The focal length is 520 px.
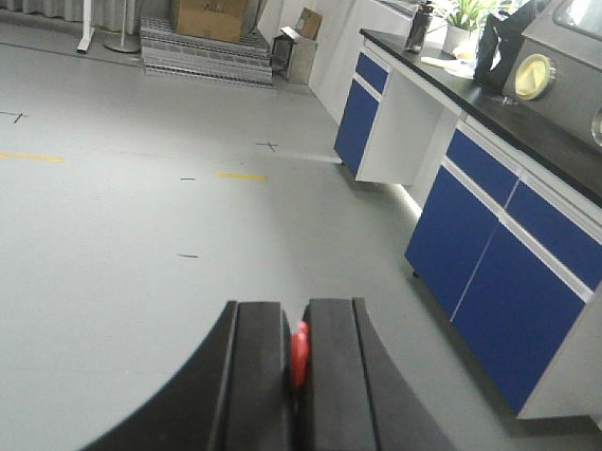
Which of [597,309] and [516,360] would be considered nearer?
[597,309]

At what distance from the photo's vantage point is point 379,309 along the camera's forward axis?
6.226 ft

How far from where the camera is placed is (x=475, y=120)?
172.2 cm

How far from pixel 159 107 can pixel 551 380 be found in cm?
248.2

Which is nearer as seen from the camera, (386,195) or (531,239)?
(531,239)

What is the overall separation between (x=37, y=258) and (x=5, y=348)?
1.287ft

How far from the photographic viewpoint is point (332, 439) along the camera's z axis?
78 mm

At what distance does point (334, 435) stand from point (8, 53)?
12.509 feet

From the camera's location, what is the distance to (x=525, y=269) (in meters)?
1.493

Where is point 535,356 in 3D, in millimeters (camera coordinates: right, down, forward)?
(635, 354, 1447)

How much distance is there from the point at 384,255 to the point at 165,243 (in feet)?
2.983

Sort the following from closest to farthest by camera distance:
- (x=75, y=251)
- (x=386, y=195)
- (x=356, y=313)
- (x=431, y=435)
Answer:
(x=431, y=435) → (x=356, y=313) → (x=75, y=251) → (x=386, y=195)

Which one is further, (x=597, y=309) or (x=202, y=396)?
(x=597, y=309)

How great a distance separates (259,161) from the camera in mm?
2739

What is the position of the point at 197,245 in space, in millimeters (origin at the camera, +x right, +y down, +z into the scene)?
(-389, 75, 1960)

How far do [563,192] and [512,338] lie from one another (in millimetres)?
450

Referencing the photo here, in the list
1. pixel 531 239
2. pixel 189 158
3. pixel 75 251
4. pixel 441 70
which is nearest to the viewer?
pixel 531 239

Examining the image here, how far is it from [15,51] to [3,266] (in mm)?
2247

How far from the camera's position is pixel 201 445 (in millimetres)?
72

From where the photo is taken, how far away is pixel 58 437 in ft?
3.962

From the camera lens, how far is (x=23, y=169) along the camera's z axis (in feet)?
6.971

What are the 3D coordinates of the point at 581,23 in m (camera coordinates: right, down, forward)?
(0.898, -0.649, 1.669)

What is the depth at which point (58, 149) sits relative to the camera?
7.686 ft
